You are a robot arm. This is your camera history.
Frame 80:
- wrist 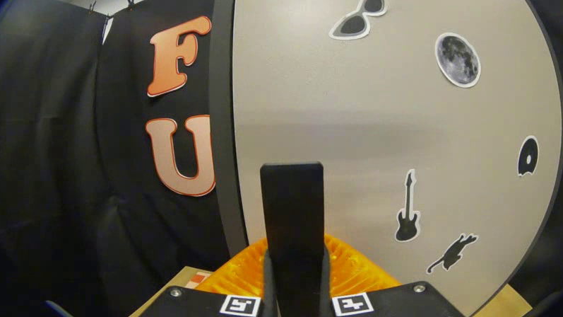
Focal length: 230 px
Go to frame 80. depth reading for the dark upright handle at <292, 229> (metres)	0.111
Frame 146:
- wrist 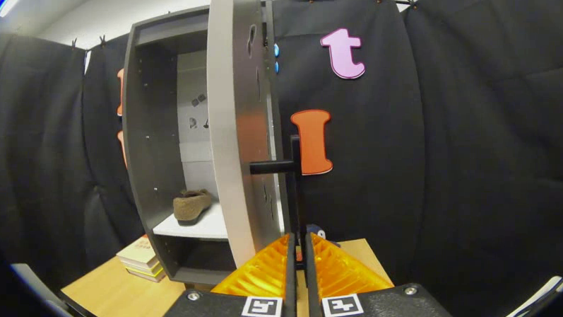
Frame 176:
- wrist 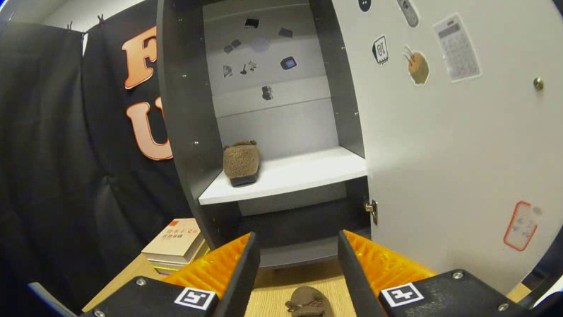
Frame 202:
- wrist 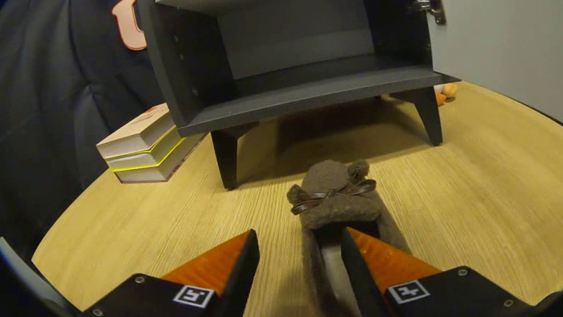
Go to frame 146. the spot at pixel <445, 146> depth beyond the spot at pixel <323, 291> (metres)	0.761
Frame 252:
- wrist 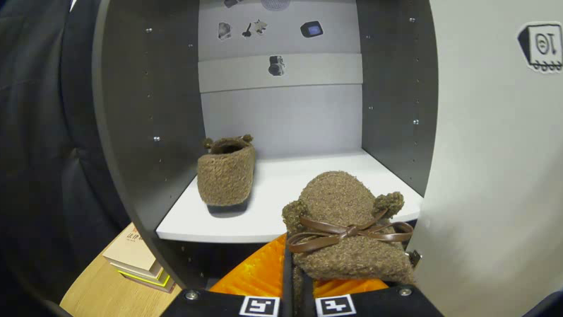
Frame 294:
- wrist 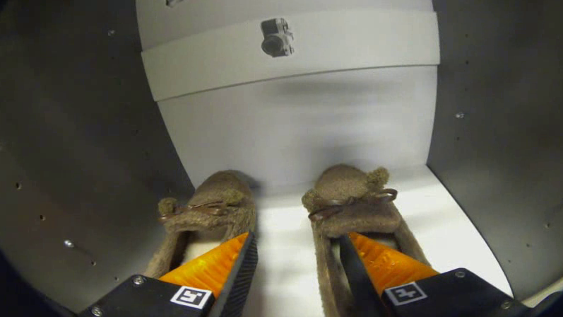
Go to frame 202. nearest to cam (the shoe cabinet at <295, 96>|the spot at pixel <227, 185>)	shoe cabinet at <295, 96>
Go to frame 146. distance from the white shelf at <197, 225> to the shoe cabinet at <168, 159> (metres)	0.246
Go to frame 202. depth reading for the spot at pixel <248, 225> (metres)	0.260
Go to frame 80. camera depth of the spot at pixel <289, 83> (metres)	0.130
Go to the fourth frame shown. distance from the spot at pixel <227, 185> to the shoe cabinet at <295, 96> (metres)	0.170
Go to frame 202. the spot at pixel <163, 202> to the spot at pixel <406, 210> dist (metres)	0.344
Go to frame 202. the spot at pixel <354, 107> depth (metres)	0.471
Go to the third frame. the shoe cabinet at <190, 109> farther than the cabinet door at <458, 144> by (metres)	0.295
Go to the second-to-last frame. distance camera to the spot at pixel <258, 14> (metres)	0.384
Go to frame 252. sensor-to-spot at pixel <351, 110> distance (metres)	0.461
